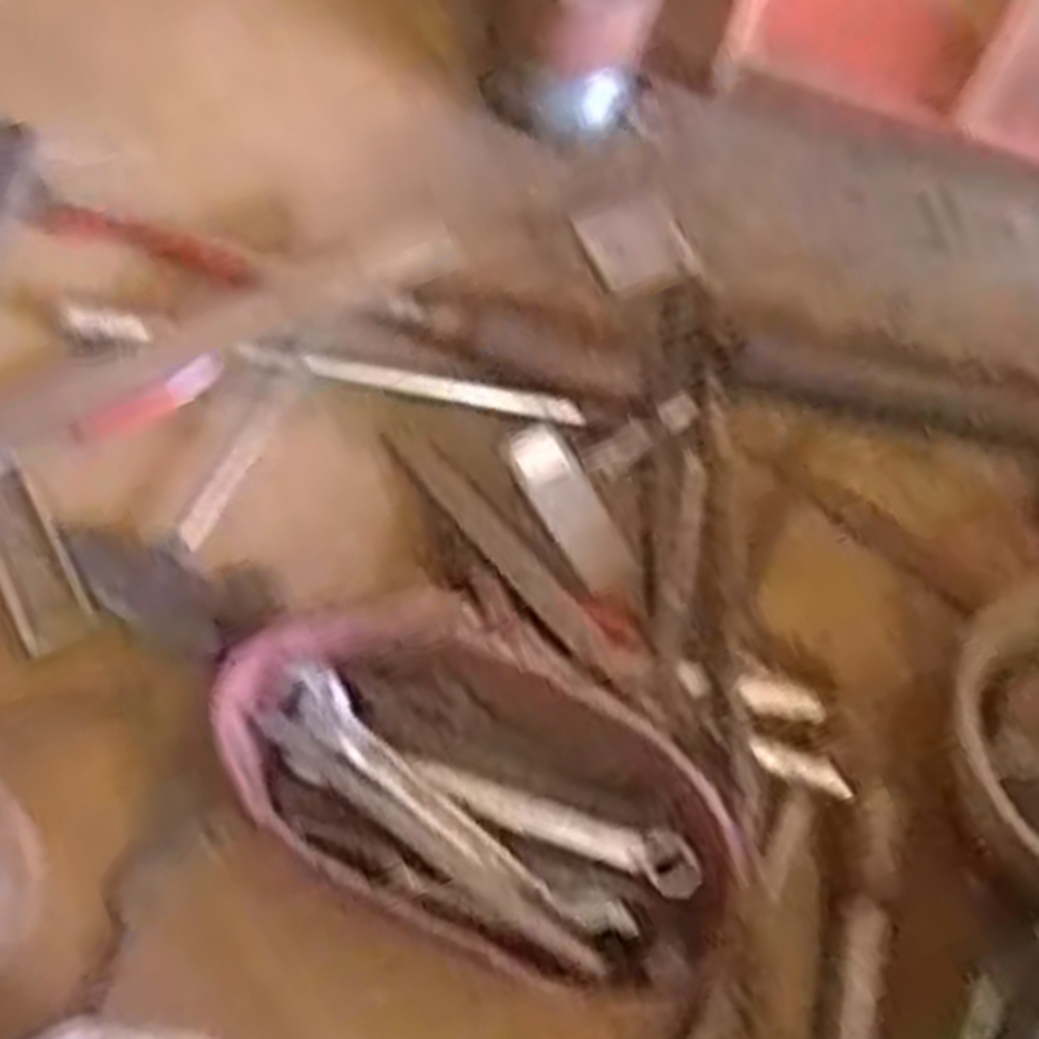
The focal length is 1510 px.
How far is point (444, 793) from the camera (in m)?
0.569
